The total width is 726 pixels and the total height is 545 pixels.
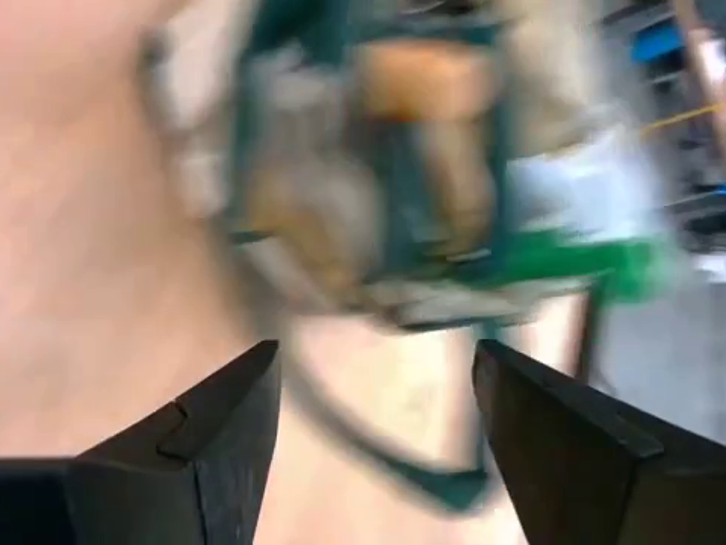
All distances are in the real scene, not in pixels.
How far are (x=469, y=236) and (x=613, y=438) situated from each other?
0.348ft

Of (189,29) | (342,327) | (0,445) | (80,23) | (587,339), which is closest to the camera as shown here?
(0,445)

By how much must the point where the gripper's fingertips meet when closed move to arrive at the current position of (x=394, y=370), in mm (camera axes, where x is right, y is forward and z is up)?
(15, 190, -40)

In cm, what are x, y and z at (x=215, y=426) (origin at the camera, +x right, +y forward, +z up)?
(-2.0, 6.6, -2.1)

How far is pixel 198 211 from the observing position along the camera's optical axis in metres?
0.21

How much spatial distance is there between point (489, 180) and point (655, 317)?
364.6 cm

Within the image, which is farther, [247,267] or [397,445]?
[397,445]

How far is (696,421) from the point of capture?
360.3cm

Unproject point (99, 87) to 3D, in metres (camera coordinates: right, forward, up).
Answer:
(-0.105, 0.187, 0.073)

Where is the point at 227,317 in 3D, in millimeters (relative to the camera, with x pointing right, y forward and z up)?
(-62, 219, -20)

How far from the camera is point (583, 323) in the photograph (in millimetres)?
512

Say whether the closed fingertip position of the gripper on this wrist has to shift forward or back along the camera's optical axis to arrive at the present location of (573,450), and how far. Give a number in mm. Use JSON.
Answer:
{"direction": "back", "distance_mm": 38}

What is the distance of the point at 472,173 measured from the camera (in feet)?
0.53

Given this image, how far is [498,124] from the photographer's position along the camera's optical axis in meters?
0.16

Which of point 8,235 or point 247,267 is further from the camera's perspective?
point 247,267

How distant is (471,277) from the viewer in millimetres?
170

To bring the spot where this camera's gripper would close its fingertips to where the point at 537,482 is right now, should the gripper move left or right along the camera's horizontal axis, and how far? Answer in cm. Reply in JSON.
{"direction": "right", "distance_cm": 2.6}

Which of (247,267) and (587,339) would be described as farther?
(587,339)

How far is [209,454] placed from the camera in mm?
62

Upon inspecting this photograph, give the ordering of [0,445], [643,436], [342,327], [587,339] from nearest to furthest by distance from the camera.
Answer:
[643,436] < [0,445] < [342,327] < [587,339]

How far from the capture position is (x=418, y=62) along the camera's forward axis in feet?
0.51

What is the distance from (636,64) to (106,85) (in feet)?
13.71

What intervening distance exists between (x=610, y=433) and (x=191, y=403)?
2.31 inches

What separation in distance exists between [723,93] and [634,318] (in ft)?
5.04

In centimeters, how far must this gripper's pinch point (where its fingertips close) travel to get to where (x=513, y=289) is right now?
7.8

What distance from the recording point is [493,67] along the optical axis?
163mm

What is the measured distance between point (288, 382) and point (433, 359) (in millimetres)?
122
